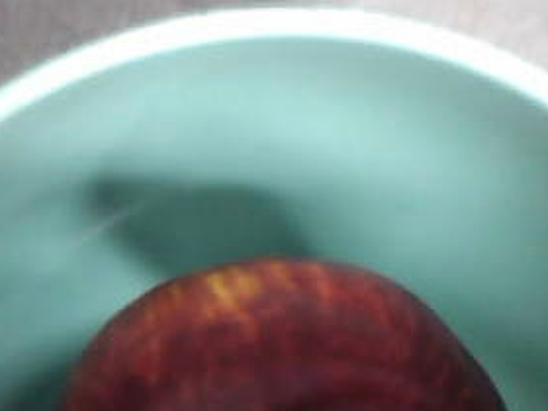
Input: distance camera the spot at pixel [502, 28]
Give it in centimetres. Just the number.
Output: 16.1
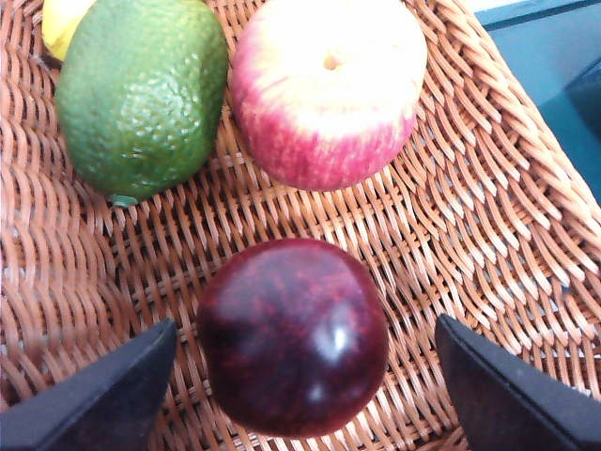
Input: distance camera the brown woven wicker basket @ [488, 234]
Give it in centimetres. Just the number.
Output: 16.7
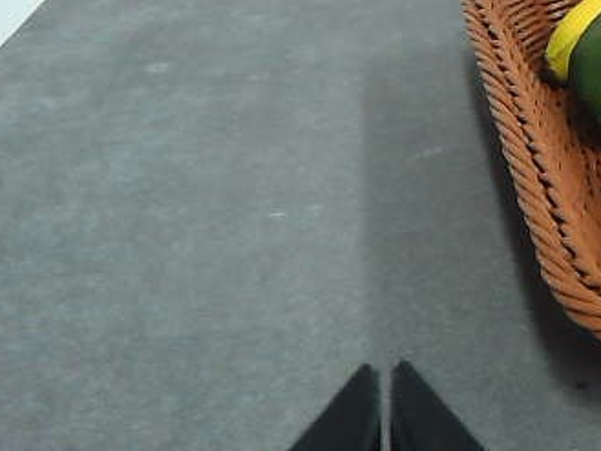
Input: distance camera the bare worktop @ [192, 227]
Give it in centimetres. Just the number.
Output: 38.2
